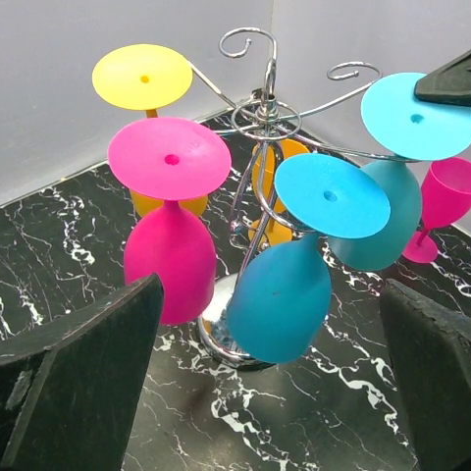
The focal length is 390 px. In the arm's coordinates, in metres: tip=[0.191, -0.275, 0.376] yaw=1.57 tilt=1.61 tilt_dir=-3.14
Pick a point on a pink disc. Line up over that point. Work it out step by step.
Pink disc: pixel (168, 157)
Spot straight below the gripper: below the picture
Offset right in the picture ≈ -0.062 m
Offset up in the picture ≈ 0.117 m
Picture right, in the arm's axes = (cos(yaw), sin(yaw)) = (cos(1.57), sin(1.57)) = (0.001, 1.000)
Picture up, in the arm's axes = (-sin(yaw), cos(yaw)) = (-1.000, 0.001)
Move = offset right × picture right + offset up × picture up = -0.062 × (0.001, 1.000) + 0.117 × (-1.000, 0.001) = (-0.117, -0.062) m
New position = tip + move = (0.191, -0.275) + (-0.117, -0.062) = (0.074, -0.337) m
Length of the move = √((-0.117)² + (-0.062)²) = 0.132 m
Lined up already (within 0.02 m)? 0.132 ≥ 0.02, so no
